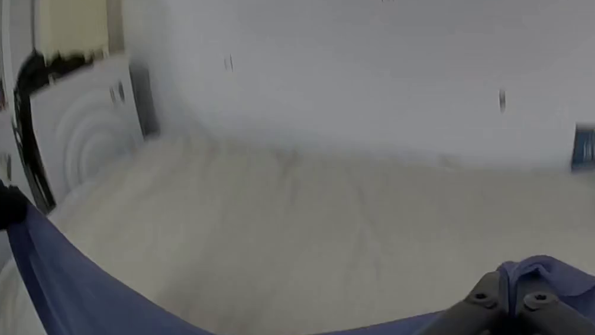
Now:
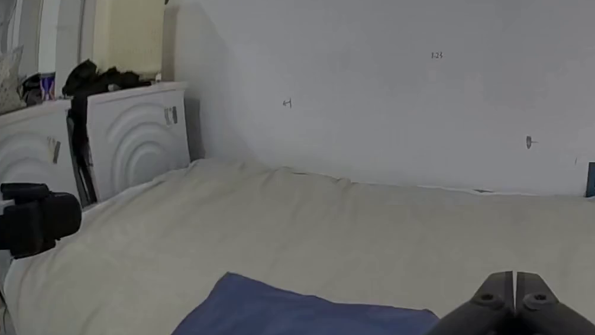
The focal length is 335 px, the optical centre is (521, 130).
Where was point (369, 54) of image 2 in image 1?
[311, 0]
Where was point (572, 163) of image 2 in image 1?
[556, 125]
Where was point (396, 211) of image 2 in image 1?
[341, 195]
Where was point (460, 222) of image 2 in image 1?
[414, 210]
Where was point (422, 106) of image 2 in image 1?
[374, 60]
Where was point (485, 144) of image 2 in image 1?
[451, 104]
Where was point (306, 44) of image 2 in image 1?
out of view
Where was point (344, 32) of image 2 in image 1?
out of view
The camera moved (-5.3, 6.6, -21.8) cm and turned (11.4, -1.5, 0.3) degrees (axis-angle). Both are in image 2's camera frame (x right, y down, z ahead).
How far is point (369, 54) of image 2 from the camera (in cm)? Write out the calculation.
In image 1: (311, 0)
Lens distortion: too large to triangulate
Estimated depth ≈ 112.5 cm
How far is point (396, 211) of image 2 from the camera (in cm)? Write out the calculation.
In image 1: (341, 195)
Lens distortion: too large to triangulate
Estimated depth ≈ 90.6 cm
